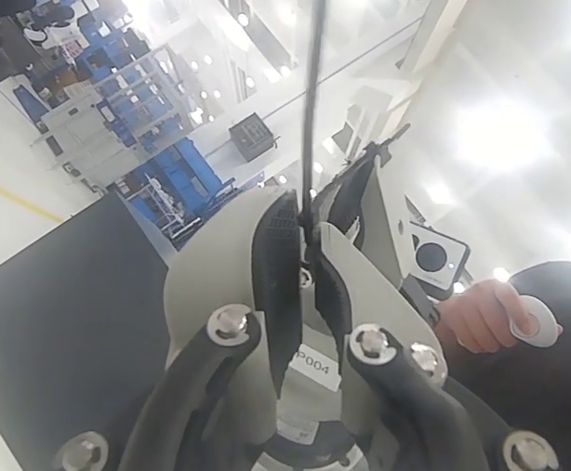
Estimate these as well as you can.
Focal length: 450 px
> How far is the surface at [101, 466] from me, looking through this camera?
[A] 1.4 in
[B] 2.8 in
[B] 2.8 in
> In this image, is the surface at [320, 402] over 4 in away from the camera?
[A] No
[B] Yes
[B] Yes
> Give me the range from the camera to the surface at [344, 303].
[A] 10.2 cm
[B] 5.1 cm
[A] 10.2 cm
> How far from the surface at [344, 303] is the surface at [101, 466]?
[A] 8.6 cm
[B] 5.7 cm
[B] 5.7 cm
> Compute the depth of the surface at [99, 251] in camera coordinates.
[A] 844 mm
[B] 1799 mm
[A] 844 mm
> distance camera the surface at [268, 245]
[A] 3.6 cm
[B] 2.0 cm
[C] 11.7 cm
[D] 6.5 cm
[C] 11.7 cm
